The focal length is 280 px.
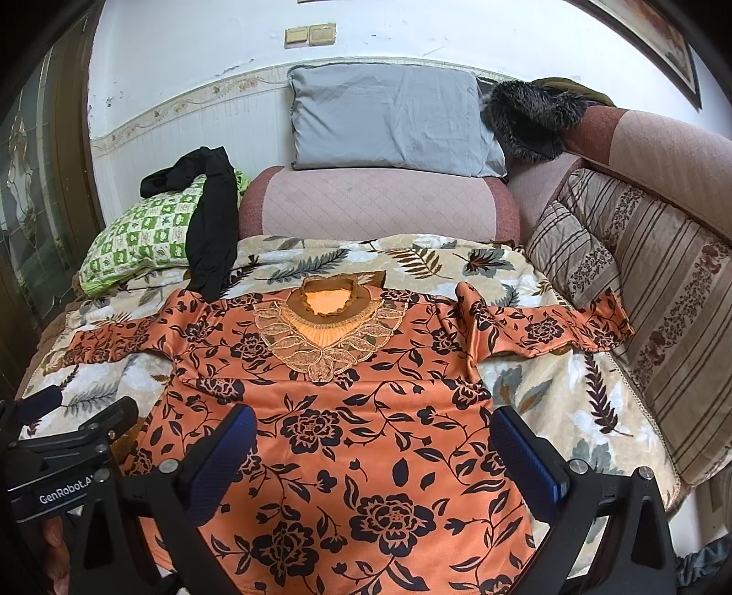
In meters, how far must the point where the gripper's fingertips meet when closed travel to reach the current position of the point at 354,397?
0.203

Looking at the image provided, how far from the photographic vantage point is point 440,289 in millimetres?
551

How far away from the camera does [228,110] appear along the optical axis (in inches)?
26.39

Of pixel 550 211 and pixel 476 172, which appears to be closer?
pixel 550 211

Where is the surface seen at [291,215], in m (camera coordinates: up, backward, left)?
(0.272, -0.660, 0.200)

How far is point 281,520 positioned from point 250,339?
0.291 m

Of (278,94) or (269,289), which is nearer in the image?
(269,289)

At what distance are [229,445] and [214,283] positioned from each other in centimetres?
54.6

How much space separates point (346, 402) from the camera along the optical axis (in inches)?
12.77

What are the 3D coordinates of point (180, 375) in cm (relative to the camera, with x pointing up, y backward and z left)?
(-7.8, -34.2, 27.9)

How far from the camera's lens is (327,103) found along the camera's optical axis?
615 millimetres

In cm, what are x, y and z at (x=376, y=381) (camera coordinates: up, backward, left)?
(-7.1, -33.2, -0.8)

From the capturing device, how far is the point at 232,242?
601 mm

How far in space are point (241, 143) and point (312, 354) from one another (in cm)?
82.9

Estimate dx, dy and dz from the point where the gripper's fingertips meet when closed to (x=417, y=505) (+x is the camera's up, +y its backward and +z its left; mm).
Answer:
(-142, -101, -44)

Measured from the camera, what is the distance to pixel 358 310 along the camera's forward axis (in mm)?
485

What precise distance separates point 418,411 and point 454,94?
0.845 meters

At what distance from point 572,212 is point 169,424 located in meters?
0.926

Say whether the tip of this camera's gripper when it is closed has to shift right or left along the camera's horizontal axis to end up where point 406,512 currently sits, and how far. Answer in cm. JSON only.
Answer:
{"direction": "right", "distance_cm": 3.3}

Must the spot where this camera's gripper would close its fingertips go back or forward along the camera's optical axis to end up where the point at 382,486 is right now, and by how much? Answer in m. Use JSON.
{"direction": "forward", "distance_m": 0.120}

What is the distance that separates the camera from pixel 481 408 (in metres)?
0.327

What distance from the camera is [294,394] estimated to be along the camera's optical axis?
0.326m

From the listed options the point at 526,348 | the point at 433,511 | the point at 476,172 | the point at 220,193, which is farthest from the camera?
the point at 476,172

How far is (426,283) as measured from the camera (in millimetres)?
572

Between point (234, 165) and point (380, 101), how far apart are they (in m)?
0.543

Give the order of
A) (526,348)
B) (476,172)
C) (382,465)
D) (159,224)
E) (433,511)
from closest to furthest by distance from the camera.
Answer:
(433,511), (382,465), (526,348), (159,224), (476,172)

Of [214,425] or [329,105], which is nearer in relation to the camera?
[214,425]
